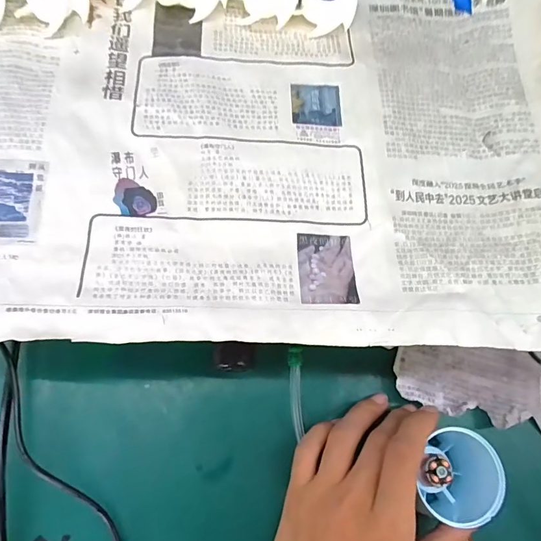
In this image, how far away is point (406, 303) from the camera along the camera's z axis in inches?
8.05

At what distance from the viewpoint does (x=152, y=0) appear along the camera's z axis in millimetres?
265

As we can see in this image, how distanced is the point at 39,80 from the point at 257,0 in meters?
0.14

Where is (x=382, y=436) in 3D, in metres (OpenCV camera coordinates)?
(0.065, 0.097, 0.231)

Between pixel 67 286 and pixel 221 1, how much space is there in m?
0.21

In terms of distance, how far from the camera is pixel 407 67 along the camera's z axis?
0.27 metres

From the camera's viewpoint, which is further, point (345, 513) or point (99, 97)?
point (99, 97)

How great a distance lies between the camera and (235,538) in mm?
233

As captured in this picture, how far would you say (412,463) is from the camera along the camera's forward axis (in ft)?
0.69

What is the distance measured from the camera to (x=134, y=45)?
0.828ft

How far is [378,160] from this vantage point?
9.41 inches

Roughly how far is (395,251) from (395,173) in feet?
0.16

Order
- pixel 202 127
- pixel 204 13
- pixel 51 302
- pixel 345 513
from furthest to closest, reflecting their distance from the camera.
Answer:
pixel 204 13
pixel 202 127
pixel 345 513
pixel 51 302

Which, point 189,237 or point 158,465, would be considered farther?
point 158,465

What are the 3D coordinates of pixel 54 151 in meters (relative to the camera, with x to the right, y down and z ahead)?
(-0.115, -0.063, 0.216)

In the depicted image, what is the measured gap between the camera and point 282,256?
211 mm

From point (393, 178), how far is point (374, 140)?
0.03m

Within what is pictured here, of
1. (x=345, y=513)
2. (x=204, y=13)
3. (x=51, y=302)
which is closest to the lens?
(x=51, y=302)

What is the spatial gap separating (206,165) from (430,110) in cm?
14.2

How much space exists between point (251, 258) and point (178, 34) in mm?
155

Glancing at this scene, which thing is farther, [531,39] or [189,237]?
[531,39]

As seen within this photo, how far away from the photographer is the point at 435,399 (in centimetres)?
26.8

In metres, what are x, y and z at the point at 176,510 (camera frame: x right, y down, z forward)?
(-0.058, 0.148, 0.237)
